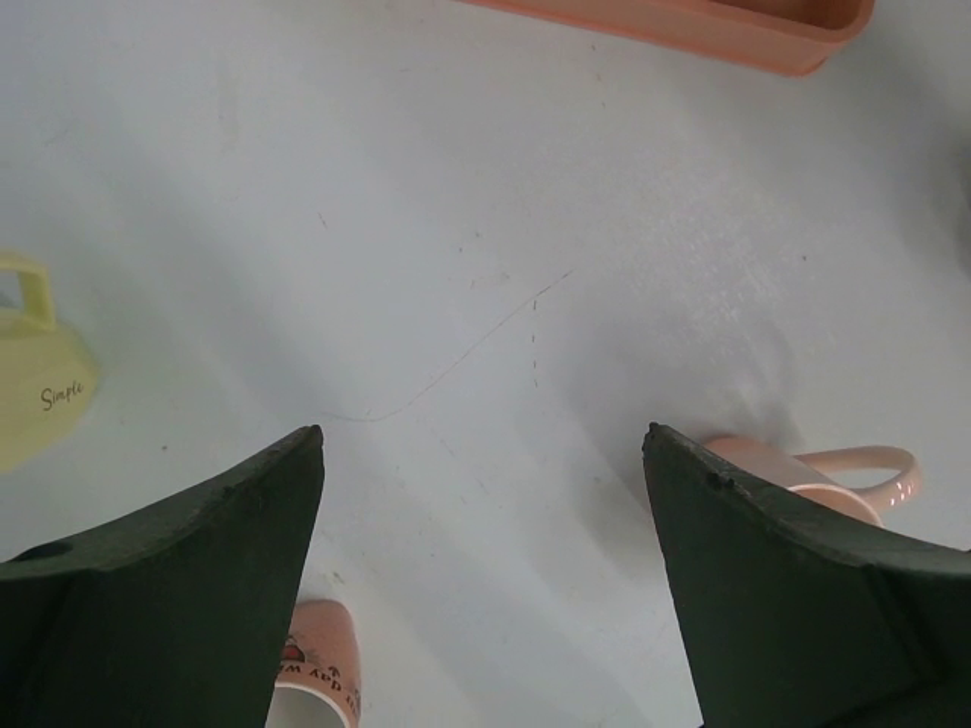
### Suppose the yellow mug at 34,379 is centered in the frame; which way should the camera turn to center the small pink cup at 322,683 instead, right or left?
Right.

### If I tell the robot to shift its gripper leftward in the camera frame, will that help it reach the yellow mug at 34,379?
Yes.

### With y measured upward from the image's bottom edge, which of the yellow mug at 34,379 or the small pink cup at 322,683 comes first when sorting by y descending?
The yellow mug.

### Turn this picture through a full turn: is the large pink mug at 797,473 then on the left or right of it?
Right.

